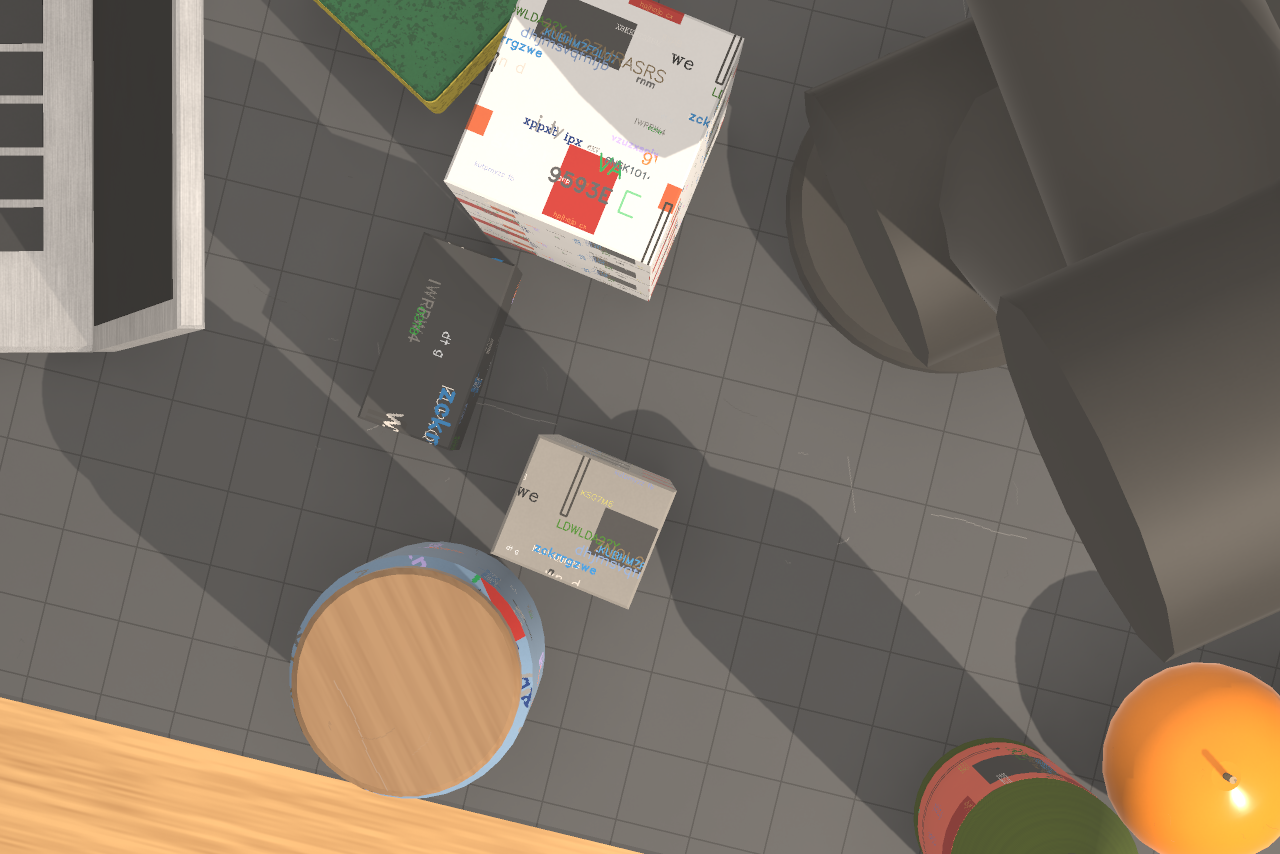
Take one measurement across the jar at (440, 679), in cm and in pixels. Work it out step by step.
Actual size ≈ 7.9 cm
Endpoints: (308, 613), (524, 721)
Size in the image = √((524 − 308)² + (721 − 613)²) = 241 px
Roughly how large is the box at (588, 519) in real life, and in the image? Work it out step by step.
Actual size ≈ 4.4 cm
Endpoints: (516, 490), (653, 546)
Size in the image = √((653 − 516)² + (546 − 490)²) = 148 px
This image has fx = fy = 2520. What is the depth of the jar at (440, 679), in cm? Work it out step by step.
Distance from the camera = focal length × actual size / size in the image = 2520 × 7.9 / 241 = 82.6 cm
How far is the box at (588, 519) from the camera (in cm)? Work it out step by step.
Distance from the camera = focal length × actual size / size in the image = 2520 × 4.4 / 148 = 74.9 cm
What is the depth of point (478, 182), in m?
0.738
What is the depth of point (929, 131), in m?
0.722
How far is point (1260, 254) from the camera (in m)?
0.541
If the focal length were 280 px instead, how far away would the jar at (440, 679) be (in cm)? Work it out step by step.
Distance from the camera = focal length × actual size / size in the image = 280 × 7.9 / 241 = 9.2 cm
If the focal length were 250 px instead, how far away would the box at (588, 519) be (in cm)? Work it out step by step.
Distance from the camera = focal length × actual size / size in the image = 250 × 4.4 / 148 = 7.4 cm
